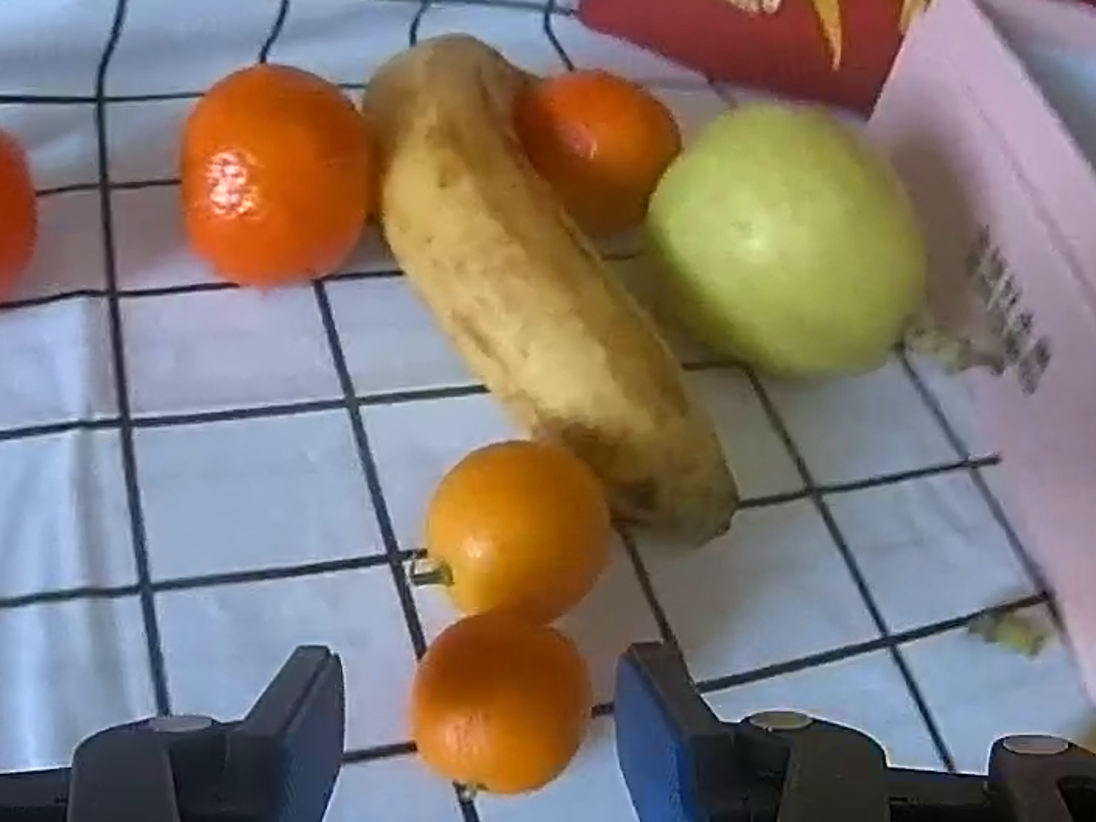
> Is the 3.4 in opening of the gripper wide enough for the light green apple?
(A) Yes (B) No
(A)
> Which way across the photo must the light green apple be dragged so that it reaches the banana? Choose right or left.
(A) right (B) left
(B)
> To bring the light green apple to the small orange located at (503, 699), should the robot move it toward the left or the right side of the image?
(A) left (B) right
(A)
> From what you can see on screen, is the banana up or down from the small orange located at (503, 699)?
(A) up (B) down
(A)
